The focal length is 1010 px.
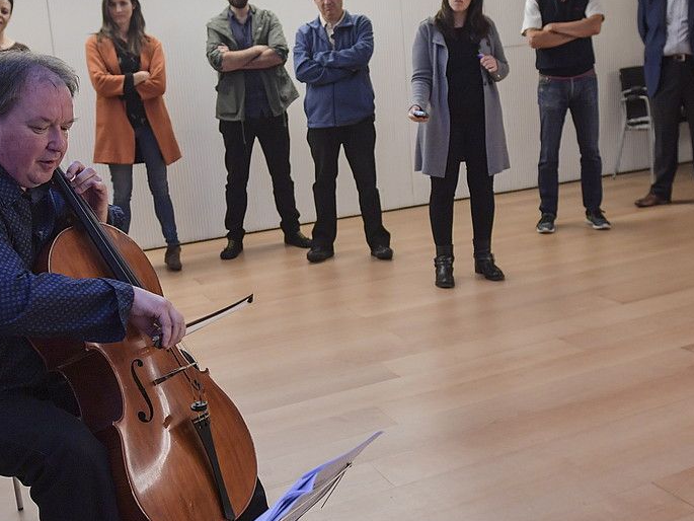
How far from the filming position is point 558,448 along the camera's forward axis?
3.05 metres

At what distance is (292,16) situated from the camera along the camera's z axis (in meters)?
6.74

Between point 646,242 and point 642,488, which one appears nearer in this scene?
point 642,488

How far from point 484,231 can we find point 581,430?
2028mm

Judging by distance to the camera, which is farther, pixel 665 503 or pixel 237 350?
pixel 237 350

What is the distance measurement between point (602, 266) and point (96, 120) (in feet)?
9.73

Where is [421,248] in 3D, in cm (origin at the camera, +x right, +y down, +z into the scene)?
(45, -7, 596)

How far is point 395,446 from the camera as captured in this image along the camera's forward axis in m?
3.18

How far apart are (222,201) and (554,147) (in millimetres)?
2276

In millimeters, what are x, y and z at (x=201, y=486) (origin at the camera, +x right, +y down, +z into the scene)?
(-278, 432, 1958)

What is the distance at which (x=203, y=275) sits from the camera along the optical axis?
574 cm

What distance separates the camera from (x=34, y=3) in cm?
616

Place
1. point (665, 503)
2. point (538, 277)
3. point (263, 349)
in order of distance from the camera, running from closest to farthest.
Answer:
point (665, 503)
point (263, 349)
point (538, 277)

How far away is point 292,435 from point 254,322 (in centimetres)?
142

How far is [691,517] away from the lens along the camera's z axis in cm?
256

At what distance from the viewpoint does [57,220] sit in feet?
7.07

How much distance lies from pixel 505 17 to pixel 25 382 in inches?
237

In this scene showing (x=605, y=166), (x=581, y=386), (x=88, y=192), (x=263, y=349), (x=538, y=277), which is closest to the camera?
(x=88, y=192)

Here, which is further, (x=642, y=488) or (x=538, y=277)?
(x=538, y=277)

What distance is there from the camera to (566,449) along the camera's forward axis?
9.97 ft

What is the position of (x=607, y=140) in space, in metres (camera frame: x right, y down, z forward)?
(2.11, -0.97, 8.06)

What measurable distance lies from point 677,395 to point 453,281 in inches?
70.5

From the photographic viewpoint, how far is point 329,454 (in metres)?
3.15
